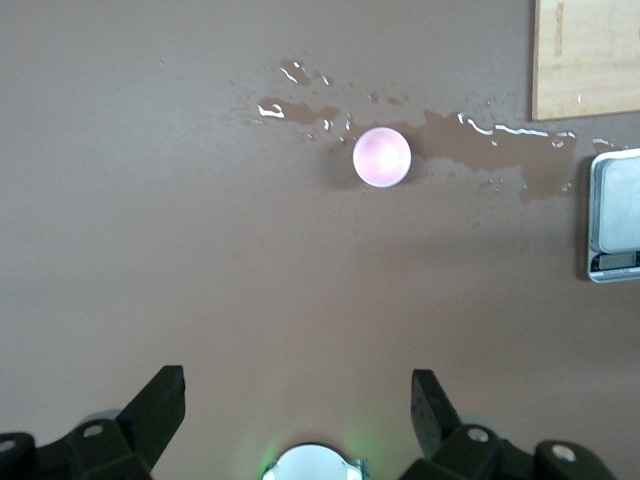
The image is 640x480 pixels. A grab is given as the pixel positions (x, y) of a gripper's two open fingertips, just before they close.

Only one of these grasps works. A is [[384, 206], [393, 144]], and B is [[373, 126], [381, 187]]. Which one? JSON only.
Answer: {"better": "B", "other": "slips"}

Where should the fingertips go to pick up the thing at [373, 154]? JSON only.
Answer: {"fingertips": [[372, 187], [386, 125]]}

